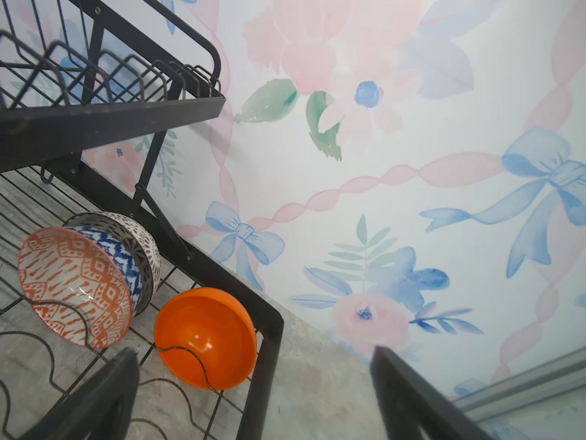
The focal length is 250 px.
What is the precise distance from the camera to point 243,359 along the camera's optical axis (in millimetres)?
264

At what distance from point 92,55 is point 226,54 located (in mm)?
151

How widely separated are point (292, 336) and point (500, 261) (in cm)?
32.2

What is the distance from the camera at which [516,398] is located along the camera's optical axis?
46.0 cm

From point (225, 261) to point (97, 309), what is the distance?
222 mm

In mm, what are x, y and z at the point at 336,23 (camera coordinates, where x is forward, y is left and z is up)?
(290, -47, 209)

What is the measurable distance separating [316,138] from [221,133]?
0.137 metres

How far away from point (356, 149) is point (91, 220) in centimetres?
31.9

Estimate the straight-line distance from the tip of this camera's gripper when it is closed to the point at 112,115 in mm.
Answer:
123

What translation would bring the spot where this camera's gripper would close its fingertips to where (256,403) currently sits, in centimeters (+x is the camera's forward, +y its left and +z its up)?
(16.8, 2.8, -13.4)

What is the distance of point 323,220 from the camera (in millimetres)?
393

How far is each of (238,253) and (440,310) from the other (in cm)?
34.6

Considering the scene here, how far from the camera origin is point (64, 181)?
308mm

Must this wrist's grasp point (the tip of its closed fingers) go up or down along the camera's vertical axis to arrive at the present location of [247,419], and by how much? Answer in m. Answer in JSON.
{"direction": "down", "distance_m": 0.144}

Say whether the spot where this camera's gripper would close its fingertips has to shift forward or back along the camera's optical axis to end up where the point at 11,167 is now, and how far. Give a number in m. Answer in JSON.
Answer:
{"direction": "back", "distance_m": 0.021}

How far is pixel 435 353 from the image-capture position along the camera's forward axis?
476mm

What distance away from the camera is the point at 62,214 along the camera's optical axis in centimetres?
29.7

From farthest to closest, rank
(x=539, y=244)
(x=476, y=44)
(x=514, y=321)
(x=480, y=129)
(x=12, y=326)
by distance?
(x=514, y=321) → (x=539, y=244) → (x=480, y=129) → (x=476, y=44) → (x=12, y=326)

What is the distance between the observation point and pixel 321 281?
0.440 m

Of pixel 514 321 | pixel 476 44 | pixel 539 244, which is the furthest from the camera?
pixel 514 321

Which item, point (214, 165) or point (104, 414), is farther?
point (214, 165)

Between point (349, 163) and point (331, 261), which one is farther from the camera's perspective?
point (331, 261)

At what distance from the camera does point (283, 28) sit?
0.295 metres

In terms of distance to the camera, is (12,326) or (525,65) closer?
(12,326)

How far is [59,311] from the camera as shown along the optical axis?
220 millimetres

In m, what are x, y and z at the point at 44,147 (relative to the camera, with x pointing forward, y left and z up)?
(0.082, 0.095, 0.026)

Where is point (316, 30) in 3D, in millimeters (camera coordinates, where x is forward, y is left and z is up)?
(294, -26, 206)
